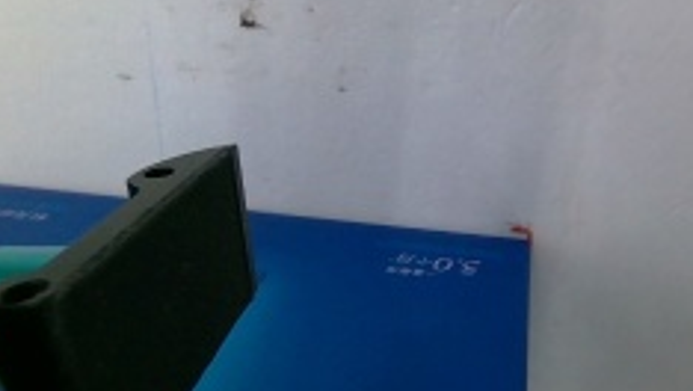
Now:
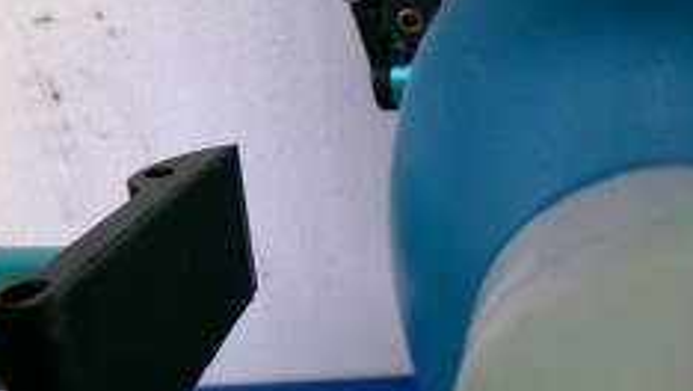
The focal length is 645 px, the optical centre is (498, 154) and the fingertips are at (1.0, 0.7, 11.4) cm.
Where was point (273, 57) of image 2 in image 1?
out of view
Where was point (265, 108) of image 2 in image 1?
out of view
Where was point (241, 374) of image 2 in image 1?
[285, 203]
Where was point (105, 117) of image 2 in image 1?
out of view
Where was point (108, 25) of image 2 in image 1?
out of view
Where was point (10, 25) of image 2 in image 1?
out of view
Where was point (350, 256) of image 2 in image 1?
[447, 82]
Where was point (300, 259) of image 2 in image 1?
[387, 76]
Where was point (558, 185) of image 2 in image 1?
out of view
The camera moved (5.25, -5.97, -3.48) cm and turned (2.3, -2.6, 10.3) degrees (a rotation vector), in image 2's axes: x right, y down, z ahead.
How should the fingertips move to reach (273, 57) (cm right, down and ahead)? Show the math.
Same point in image 1: out of view, so can't triangulate
Depth ≈ 26.0 cm
Right of the camera = (x - centre x) × depth / focal length = (273 - 498) × 26.0 / 645 = -9.1 cm
Down from the camera = (y - centre y) × depth / focal length = (57 - 154) × 26.0 / 645 = -3.9 cm
Offset = (right, down, depth) - fingertips = (-9.1, -3.9, 26.0) - (1.0, 0.7, 11.4) = (-10.1, -4.6, 14.6) cm
Between the fingers? no
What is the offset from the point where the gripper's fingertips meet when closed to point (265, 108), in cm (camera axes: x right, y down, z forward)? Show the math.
Same point in image 1: out of view, so can't triangulate
Depth ≈ 26.7 cm
Right of the camera = (x - centre x) × depth / focal length = (265 - 498) × 26.7 / 645 = -9.6 cm
Down from the camera = (y - centre y) × depth / focal length = (108 - 154) × 26.7 / 645 = -1.9 cm
Offset = (right, down, depth) - fingertips = (-9.6, -1.9, 26.7) - (1.0, 0.7, 11.4) = (-10.6, -2.6, 15.3) cm
Between the fingers? no
